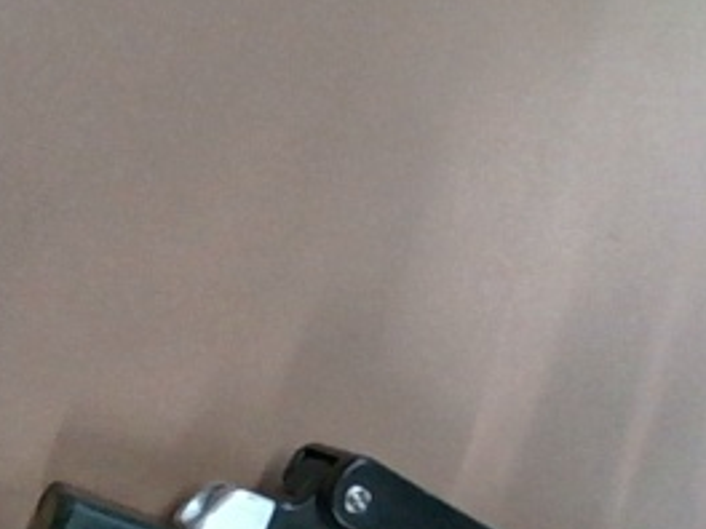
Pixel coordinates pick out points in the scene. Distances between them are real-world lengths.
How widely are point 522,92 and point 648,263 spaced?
0.238 feet

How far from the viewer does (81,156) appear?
0.634 ft

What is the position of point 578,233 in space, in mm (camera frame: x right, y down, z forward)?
(61, -8, 286)

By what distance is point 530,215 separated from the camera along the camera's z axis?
0.272 metres

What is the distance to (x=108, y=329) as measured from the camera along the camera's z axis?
0.653 feet

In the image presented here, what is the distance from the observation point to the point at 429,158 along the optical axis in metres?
0.248

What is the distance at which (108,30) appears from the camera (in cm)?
19.5

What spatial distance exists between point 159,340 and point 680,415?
0.613 feet

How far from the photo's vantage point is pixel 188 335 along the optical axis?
211 millimetres

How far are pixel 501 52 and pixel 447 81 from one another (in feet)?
0.063

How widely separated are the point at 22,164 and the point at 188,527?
0.074 m

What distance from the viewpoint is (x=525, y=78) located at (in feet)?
0.876

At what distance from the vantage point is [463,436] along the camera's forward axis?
10.40 inches

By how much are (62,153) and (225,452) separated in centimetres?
7.2

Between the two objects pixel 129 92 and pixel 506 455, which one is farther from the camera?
pixel 506 455

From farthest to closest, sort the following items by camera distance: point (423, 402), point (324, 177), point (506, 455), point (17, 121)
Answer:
point (506, 455) → point (423, 402) → point (324, 177) → point (17, 121)

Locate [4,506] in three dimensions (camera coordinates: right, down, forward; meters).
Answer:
(-0.066, 0.045, 0.188)

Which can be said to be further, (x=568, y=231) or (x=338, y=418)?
(x=568, y=231)

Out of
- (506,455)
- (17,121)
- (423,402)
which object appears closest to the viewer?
(17,121)

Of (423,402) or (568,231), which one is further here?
(568,231)

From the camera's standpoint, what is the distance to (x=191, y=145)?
0.682ft

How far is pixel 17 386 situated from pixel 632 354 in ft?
0.609

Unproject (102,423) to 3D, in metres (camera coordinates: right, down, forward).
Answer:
(-0.049, 0.031, 0.200)
